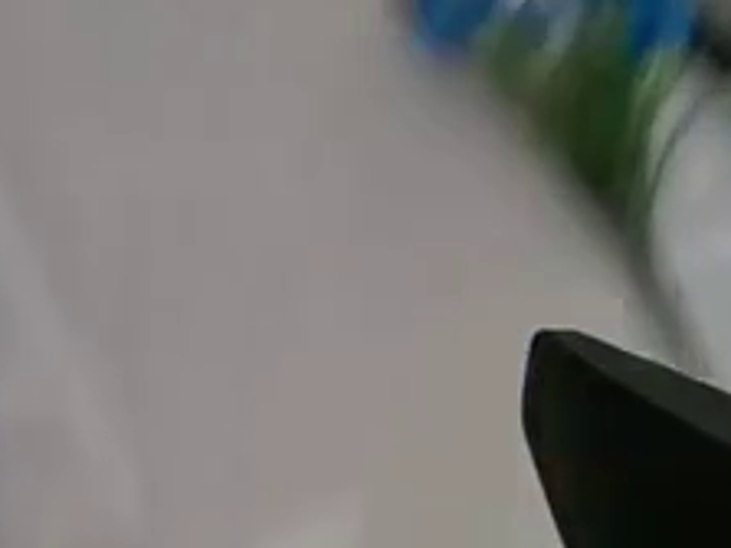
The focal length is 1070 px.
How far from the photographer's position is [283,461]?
1.250 feet

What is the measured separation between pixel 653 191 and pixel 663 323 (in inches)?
2.95

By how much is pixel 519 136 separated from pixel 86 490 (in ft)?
0.897

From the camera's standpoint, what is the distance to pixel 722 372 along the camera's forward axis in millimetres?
462

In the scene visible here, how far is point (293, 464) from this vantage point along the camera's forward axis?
381mm

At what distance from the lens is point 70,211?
424mm

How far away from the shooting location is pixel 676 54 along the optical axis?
561mm

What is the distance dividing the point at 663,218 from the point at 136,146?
23.4 cm

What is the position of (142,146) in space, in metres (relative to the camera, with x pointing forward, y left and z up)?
(0.458, 0.097, 0.056)

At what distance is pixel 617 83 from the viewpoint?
0.545 meters

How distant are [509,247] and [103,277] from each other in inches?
6.86

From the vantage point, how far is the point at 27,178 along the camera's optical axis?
0.429m

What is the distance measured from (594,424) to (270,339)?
309mm

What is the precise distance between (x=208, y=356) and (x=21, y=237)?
0.090 meters

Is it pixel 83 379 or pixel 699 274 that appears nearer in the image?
pixel 83 379

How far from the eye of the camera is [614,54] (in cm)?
55.9

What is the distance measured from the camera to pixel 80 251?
41.4cm

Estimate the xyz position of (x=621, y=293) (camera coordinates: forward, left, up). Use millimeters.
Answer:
(475, -100, -7)

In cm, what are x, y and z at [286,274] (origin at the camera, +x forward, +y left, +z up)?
(43.5, 3.3, 0.0)
